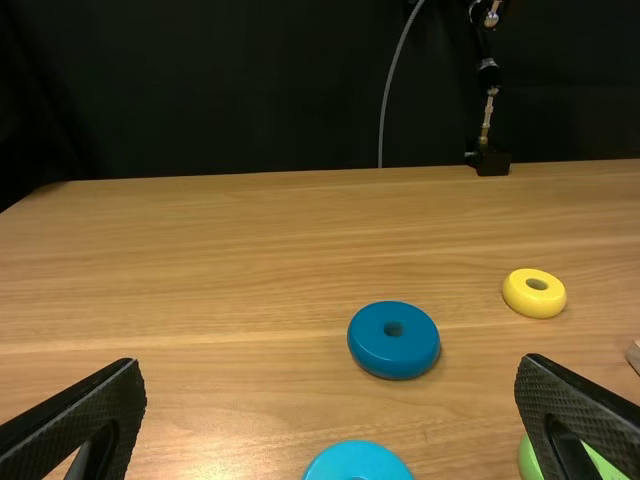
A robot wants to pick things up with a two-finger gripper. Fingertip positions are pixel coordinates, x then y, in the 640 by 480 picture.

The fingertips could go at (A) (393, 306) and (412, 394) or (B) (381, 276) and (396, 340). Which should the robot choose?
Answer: A

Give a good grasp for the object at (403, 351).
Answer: [[334, 337], [452, 353]]

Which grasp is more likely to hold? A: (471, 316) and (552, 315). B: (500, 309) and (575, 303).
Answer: B

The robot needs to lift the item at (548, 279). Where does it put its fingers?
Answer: [[489, 286], [578, 314]]

